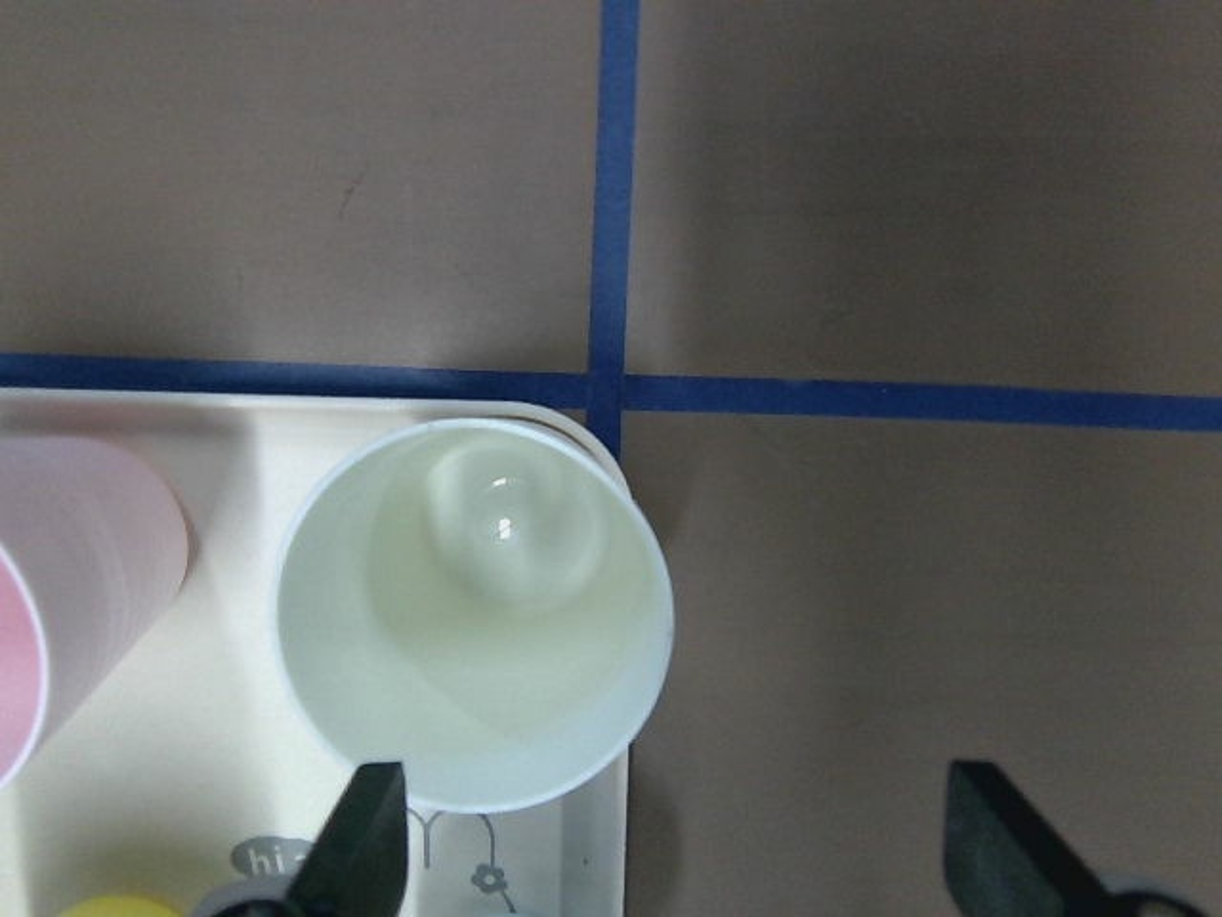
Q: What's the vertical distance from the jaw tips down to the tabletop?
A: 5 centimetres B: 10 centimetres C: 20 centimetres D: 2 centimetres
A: B: 10 centimetres
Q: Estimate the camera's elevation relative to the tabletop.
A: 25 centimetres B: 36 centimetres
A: A: 25 centimetres
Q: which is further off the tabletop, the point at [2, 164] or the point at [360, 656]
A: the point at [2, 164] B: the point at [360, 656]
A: B: the point at [360, 656]
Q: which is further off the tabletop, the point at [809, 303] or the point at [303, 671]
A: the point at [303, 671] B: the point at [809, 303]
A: A: the point at [303, 671]
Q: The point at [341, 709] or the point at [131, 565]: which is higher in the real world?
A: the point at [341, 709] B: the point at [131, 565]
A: A: the point at [341, 709]
